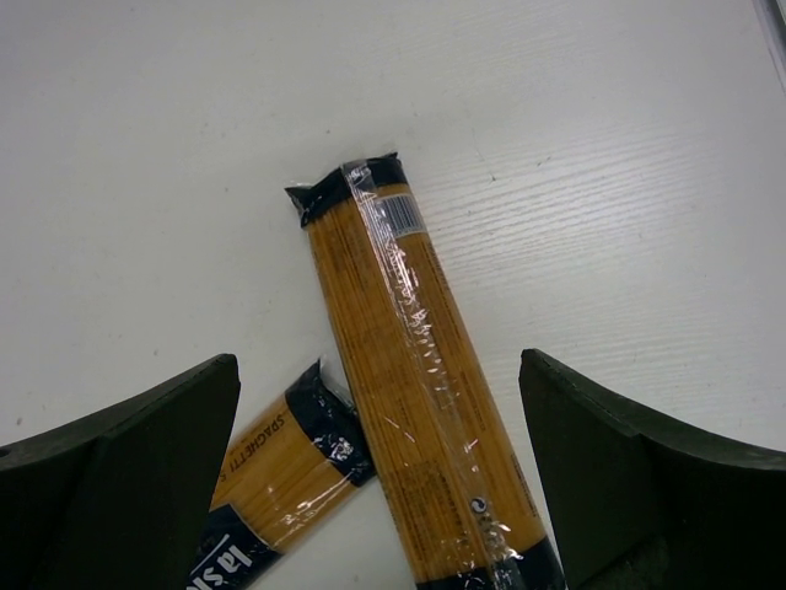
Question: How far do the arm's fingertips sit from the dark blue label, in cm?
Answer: Approximately 21.5 centimetres.

